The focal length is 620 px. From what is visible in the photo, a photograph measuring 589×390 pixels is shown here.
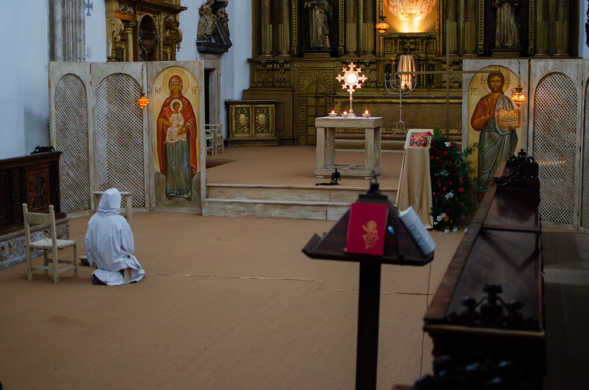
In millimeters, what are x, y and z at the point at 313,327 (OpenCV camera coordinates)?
(152, 1064, 4988)

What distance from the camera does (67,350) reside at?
4.57 meters

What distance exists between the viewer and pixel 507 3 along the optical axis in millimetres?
15906

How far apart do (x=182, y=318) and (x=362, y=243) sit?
3019mm

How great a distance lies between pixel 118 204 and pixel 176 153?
12.1ft

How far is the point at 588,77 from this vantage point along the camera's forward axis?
8.24 m

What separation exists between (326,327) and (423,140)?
14.3 ft

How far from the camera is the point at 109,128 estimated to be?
32.4ft

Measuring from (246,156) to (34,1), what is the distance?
6.30 m

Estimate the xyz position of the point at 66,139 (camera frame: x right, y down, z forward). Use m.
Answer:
(-3.47, -0.84, 9.50)

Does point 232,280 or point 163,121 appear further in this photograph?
point 163,121

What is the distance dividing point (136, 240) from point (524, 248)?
18.3 ft

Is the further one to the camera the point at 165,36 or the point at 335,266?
the point at 165,36

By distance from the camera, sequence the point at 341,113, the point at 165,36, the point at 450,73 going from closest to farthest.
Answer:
the point at 450,73 → the point at 165,36 → the point at 341,113

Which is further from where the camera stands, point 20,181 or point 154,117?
point 154,117

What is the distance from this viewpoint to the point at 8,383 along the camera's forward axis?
13.3 ft

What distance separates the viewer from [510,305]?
2334mm

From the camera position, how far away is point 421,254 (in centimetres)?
260

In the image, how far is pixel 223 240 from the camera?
26.6 feet

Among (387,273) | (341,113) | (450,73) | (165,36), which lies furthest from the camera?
(341,113)

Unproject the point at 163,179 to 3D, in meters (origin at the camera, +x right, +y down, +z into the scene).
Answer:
(-2.10, -0.25, 10.00)

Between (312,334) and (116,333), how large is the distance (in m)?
1.54

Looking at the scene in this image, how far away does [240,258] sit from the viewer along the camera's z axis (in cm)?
723
